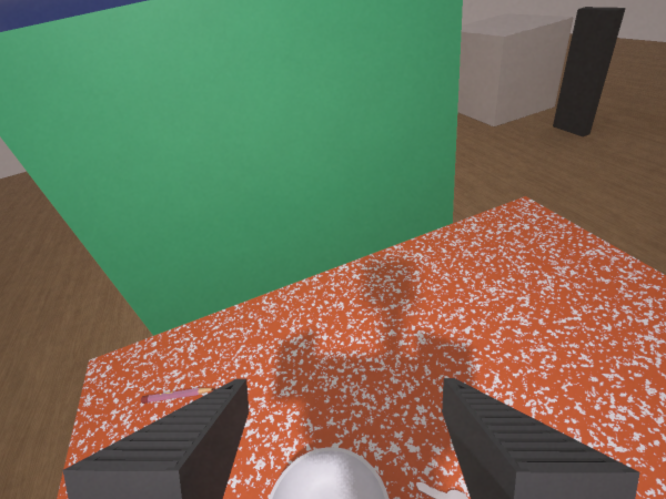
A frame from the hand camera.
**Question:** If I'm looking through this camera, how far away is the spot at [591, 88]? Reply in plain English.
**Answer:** The spot at [591, 88] lies at roughly 2252 millimeters from the camera.

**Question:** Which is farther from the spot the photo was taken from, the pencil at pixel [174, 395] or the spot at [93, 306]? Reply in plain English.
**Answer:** Out of the pencil at pixel [174, 395] and the spot at [93, 306], the one further from the camera is the spot at [93, 306].

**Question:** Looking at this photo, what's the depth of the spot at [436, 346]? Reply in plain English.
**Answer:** The distance from the camera to the spot at [436, 346] comes out to 407 millimeters.

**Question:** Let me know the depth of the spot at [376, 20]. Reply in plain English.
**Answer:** The spot at [376, 20] has a depth from the camera of 573 millimeters.

